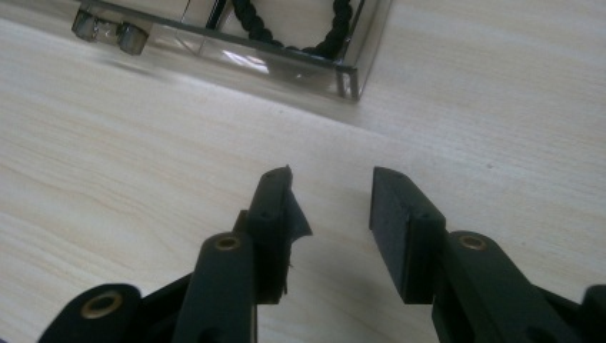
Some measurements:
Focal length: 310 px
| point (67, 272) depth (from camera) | 5.5 in. |
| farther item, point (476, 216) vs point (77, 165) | Point (77, 165). |
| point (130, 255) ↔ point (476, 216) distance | 5.8 in. |
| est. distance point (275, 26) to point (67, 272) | 5.8 in. |
